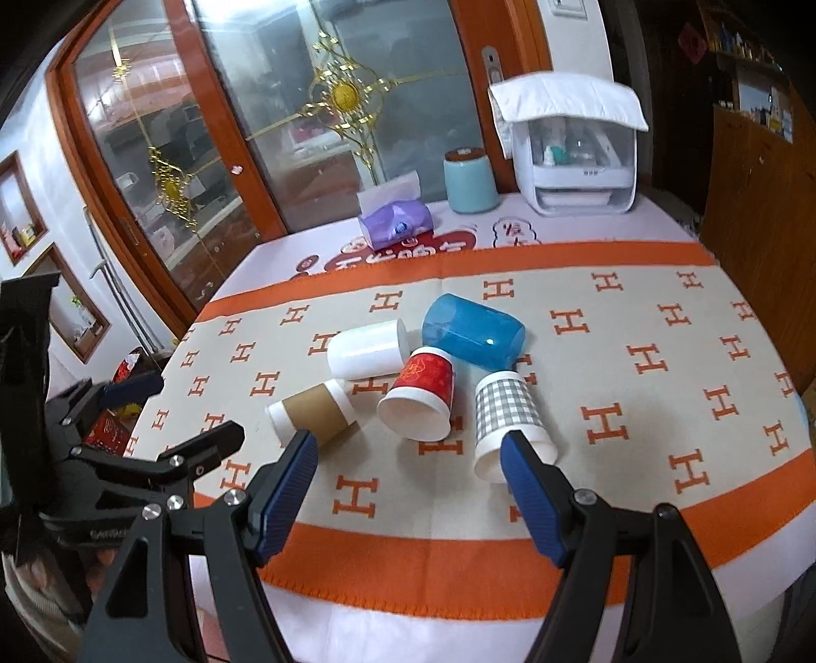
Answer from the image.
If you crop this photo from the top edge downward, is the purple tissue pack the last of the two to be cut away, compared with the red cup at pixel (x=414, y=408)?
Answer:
No.
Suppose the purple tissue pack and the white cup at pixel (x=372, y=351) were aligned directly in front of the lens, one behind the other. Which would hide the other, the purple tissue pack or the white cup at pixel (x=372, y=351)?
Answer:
The white cup.
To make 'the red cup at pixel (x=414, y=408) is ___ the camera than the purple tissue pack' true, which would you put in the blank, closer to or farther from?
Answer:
Closer to.
